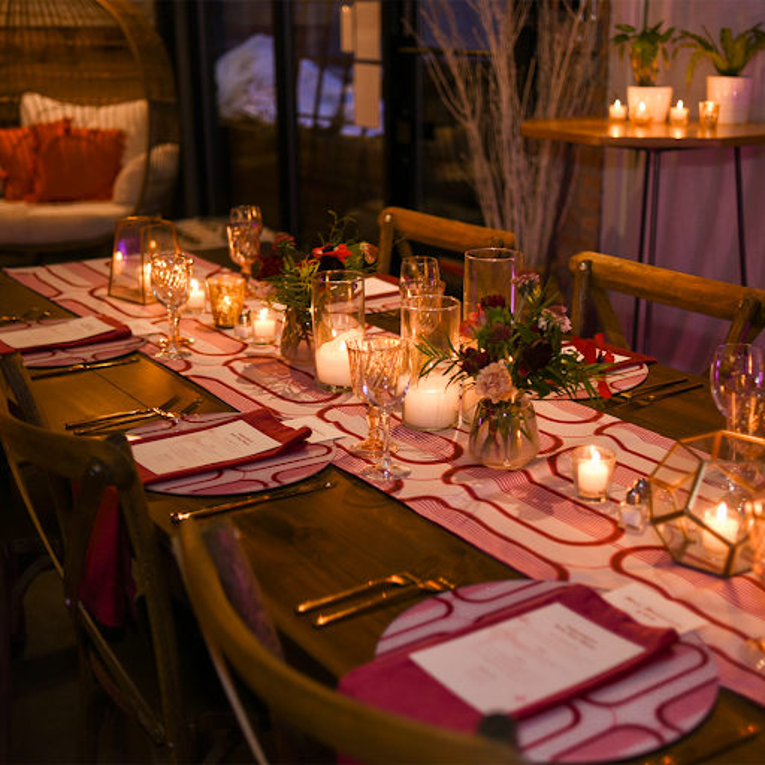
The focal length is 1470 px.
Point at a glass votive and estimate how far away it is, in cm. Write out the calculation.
Location: (435, 383)
Edge pixels: (431, 295), (432, 429)
Apparent span = sqrt((432 - 431)^2 + (429 - 295)^2) = 134 px
Real span: about 18.4 cm
Depth = focal length * real span / apparent span = 1470 * 18.4 / 134 = 201.9 cm
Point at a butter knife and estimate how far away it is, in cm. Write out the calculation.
Location: (247, 502)
Edge pixels: (171, 517), (336, 484)
Apparent span = sqrt((336 - 171)^2 + (517 - 484)^2) = 168 px
Real span: about 20.1 cm
Depth = focal length * real span / apparent span = 1470 * 20.1 / 168 = 175.9 cm
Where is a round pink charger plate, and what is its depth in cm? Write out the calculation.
Location: (241, 472)
Edge pixels: (127, 435), (321, 469)
Apparent span = sqrt((321 - 127)^2 + (469 - 435)^2) = 197 px
Real span: about 25.0 cm
Depth = focal length * real span / apparent span = 1470 * 25.0 / 197 = 186.5 cm
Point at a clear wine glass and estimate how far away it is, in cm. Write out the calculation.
Location: (386, 393)
Edge pixels: (386, 338), (386, 480)
Apparent span = 480 - 338 = 142 px
Real span: about 17.7 cm
Depth = focal length * real span / apparent span = 1470 * 17.7 / 142 = 183.2 cm
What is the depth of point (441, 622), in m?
1.512
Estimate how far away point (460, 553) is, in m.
1.655
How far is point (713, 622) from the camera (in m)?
1.516
